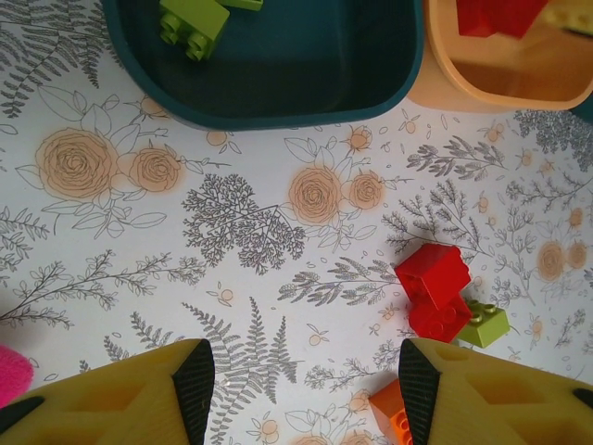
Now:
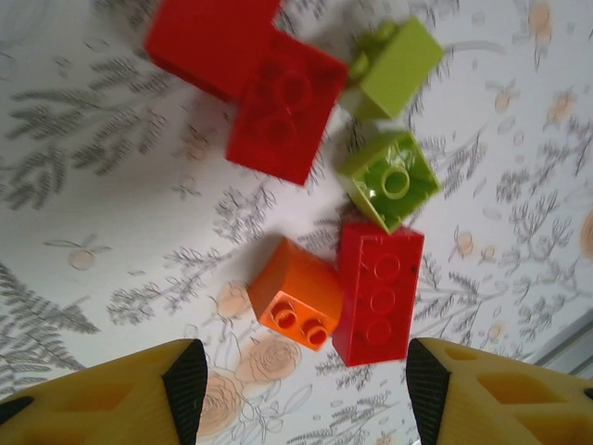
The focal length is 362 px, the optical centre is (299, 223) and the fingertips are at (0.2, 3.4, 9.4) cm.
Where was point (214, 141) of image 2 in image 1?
[396, 314]
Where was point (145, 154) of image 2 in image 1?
[368, 305]
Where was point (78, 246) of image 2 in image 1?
[318, 332]
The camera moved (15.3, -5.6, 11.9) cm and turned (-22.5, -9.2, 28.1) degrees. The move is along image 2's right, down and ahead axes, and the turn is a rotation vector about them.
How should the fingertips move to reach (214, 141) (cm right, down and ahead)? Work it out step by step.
Same point in image 1: (396, 314)
Lens distortion: small
With the camera's turn undone = (396, 314) rotated by (22.5, 9.2, -28.1) degrees = (460, 101)
Parallax in x = 460 - 214 = 246 px
Pixels from centre = 460 - 299 = 161 px
Depth = (focal length · move right - pixels from centre · move ahead) / parallax = (362 · 15.3 - 161 · 11.9) / 246 = (5538.6 - 1915.9) / 246 = 3622.7 / 246 = 14.7 cm
Right of the camera = (x - centre x) · depth / focal length = (214 - 299) · 14.7 / 362 = -3.5 cm
Down from the camera = (y - centre y) · depth / focal length = (141 - 223) · 14.7 / 362 = -3.3 cm
Offset = (right, down, depth) - fingertips = (-3.5, -3.3, 14.7) - (0.2, 3.4, 9.4) = (-3.7, -6.7, 5.3) cm
Is that point where the fingertips would close? no
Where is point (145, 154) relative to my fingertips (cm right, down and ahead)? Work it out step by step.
Same point in image 1: (368, 305)
Lens distortion: small
With the camera's turn undone = (368, 305) rotated by (22.5, 9.2, -28.1) degrees = (427, 107)
Parallax in x = 427 - 145 = 282 px
Pixels from centre = 427 - 299 = 128 px
Depth = (focal length · move right - pixels from centre · move ahead) / parallax = (362 · 15.3 - 128 · 11.9) / 282 = (5538.6 - 1523.2) / 282 = 4015.4 / 282 = 14.2 cm
Right of the camera = (x - centre x) · depth / focal length = (145 - 299) · 14.2 / 362 = -6.0 cm
Down from the camera = (y - centre y) · depth / focal length = (154 - 223) · 14.2 / 362 = -2.7 cm
Offset = (right, down, depth) - fingertips = (-6.0, -2.7, 14.2) - (0.2, 3.4, 9.4) = (-6.2, -6.1, 4.8) cm
Is that point where the fingertips would close? no
